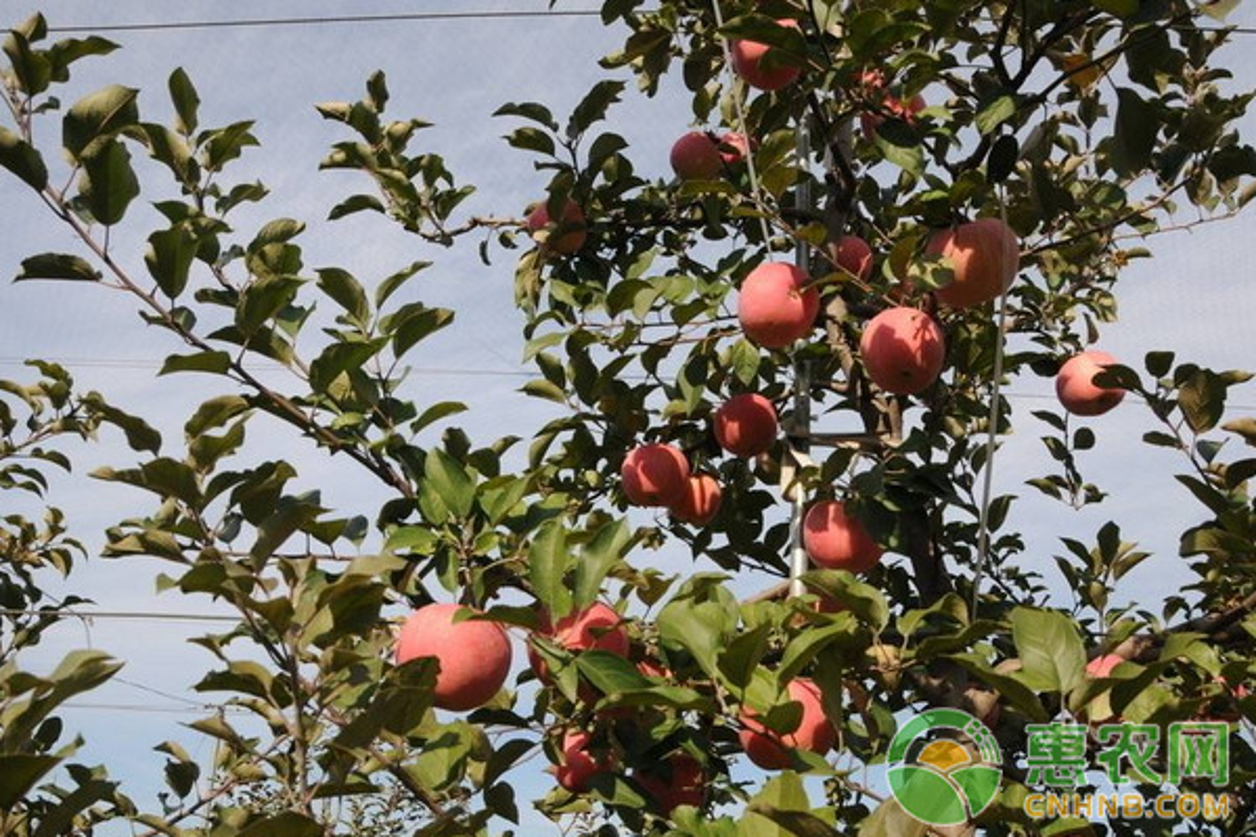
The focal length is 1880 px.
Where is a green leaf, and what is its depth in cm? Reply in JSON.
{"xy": [551, 570], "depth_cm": 136.7}
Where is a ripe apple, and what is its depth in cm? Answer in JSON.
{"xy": [457, 655], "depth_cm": 134.8}
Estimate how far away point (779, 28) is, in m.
1.489
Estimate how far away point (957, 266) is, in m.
1.512
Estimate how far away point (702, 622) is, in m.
1.353
